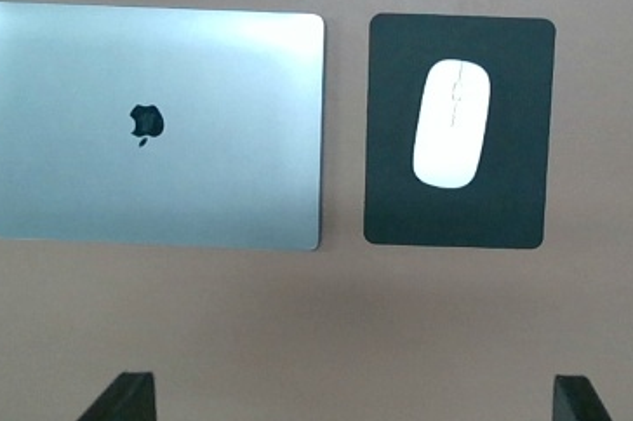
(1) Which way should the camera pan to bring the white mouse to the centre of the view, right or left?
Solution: right
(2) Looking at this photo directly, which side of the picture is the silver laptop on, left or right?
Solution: left
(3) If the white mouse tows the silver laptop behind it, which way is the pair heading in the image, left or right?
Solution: right
